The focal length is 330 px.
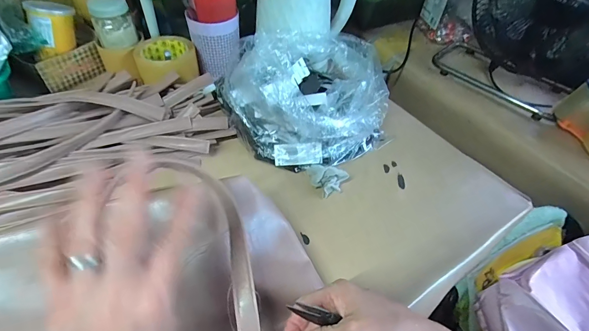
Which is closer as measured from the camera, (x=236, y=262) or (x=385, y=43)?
(x=236, y=262)

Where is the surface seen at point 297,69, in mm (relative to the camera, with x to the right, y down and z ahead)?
(5, -159, 549)

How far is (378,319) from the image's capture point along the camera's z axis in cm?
28.5

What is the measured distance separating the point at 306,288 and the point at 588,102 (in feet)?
1.941

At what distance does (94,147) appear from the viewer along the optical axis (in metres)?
0.460

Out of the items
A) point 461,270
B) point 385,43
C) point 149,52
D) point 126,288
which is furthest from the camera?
point 385,43

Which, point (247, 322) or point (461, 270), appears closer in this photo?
point (247, 322)

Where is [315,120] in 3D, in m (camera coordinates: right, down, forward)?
(0.027, -0.058, 0.423)

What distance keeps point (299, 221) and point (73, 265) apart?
0.288 metres

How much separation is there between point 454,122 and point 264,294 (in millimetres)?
580

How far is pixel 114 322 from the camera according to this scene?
0.189 m

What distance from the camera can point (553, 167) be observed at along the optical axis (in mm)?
585

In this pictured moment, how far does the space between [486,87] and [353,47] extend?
1.119 feet

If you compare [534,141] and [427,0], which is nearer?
[534,141]

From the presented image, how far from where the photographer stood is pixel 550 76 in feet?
2.380

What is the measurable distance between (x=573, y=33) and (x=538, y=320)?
1.783 feet

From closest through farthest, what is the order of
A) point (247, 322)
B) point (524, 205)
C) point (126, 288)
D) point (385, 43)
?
point (126, 288) < point (247, 322) < point (524, 205) < point (385, 43)

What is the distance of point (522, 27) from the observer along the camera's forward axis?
0.662 metres

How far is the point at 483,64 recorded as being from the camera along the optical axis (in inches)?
30.74

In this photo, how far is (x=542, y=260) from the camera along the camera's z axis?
0.430 meters

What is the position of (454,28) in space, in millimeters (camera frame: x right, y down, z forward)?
(408, -350, 845)

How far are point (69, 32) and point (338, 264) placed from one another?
601mm

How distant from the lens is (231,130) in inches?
20.85
